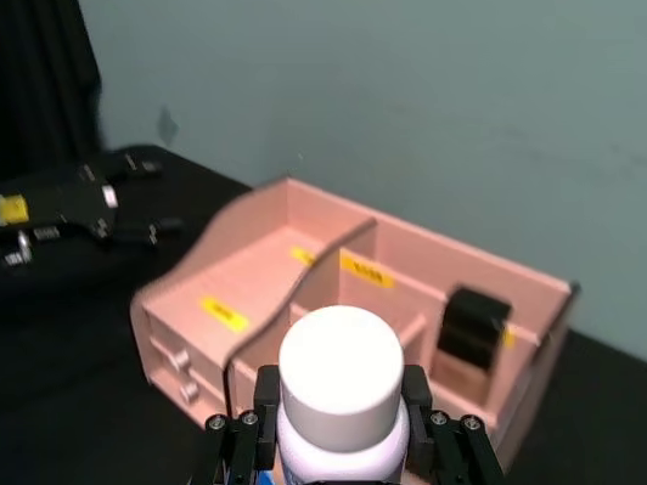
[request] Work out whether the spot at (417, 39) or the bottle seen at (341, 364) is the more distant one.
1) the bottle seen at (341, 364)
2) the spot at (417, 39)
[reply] 2)
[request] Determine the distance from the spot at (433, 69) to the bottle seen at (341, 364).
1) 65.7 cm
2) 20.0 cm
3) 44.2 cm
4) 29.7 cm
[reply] 3)
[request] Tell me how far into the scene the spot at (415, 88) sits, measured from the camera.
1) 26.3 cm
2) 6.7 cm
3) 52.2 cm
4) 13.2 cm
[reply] 3)
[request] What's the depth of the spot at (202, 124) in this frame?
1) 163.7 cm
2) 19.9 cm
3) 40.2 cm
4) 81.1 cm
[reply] 4)
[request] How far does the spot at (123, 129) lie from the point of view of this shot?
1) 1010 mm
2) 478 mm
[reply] 1)
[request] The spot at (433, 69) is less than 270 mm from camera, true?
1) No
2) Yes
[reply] 1)
